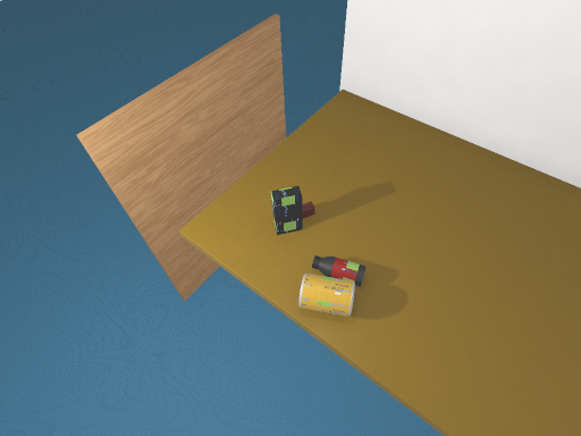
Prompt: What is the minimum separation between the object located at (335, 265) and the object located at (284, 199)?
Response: 97mm.

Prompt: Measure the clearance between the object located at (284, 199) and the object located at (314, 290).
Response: 145mm.

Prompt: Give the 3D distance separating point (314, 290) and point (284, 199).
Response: 211mm.

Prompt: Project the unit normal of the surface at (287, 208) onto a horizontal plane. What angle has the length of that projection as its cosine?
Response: 0°.

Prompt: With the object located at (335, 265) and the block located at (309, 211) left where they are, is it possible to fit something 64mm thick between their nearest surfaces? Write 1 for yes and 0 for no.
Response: 1

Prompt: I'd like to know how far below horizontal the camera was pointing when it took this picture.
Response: 54°.

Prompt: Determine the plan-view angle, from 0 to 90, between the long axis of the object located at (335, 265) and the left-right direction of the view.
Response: 20°.

